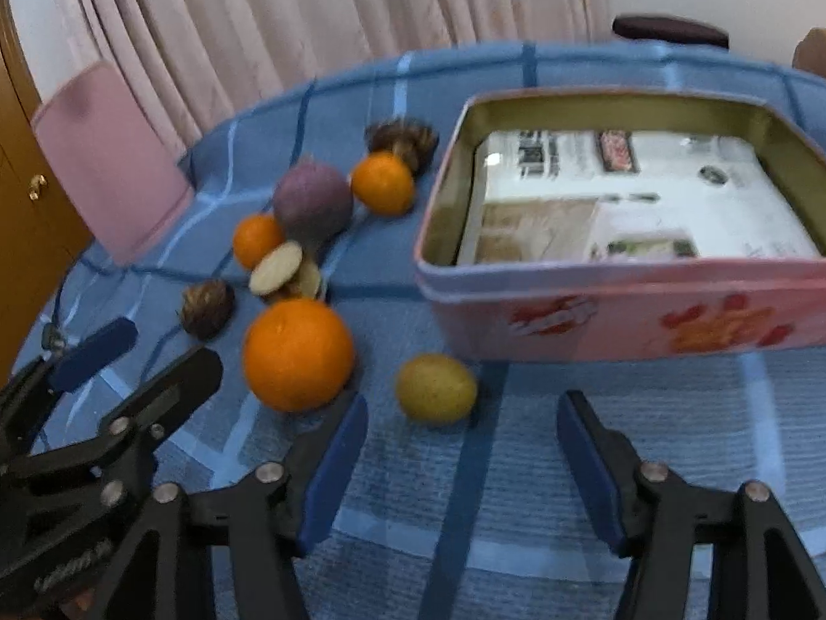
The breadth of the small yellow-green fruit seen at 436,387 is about 1.1 in.
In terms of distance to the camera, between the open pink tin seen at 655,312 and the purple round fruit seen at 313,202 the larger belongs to the purple round fruit.
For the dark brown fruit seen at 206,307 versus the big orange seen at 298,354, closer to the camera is the big orange.
